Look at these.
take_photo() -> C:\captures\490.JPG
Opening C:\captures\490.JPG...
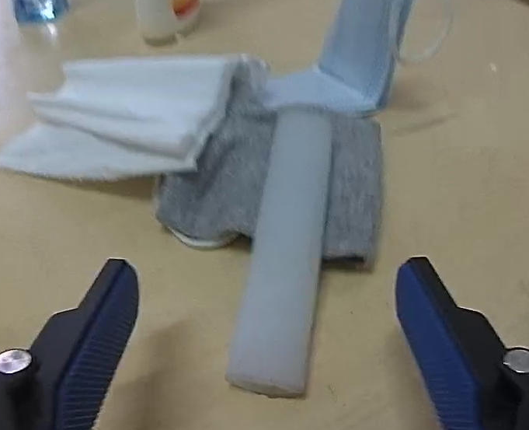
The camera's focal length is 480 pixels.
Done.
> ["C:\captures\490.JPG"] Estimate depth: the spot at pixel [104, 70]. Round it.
22 cm.
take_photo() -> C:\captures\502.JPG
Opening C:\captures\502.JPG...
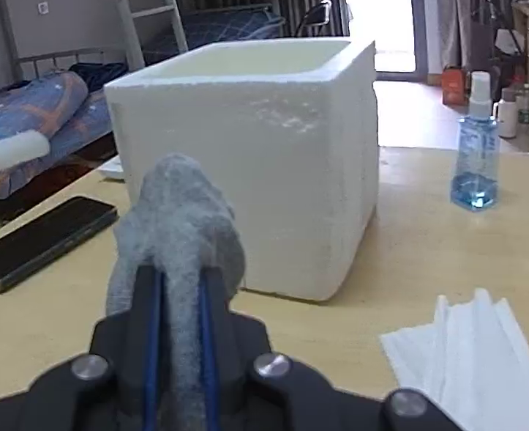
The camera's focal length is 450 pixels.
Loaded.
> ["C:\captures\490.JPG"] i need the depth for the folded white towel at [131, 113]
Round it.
About 18 cm from the camera.
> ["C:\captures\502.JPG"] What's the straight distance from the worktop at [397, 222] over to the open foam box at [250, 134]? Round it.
20 cm
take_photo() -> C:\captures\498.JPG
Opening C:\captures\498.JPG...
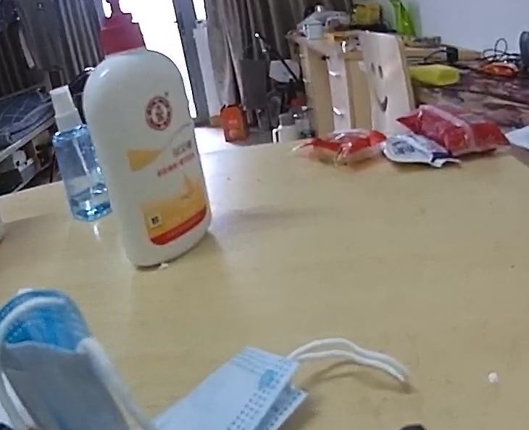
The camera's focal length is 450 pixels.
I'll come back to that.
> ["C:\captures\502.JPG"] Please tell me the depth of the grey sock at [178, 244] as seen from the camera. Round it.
It's about 12 cm away.
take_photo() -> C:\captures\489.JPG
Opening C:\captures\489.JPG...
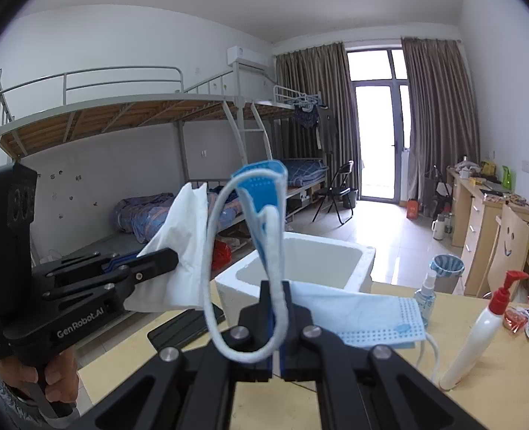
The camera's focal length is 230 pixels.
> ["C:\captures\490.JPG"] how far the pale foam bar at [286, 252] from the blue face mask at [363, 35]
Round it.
Somewhere around 13 cm.
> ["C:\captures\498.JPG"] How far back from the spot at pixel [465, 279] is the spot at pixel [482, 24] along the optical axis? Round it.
It's 117 cm deeper.
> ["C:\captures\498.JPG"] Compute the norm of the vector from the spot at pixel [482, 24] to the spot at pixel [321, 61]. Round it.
I get 109 cm.
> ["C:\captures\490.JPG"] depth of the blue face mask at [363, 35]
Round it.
It's about 22 cm away.
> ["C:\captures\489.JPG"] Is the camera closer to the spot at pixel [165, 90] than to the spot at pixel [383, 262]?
no
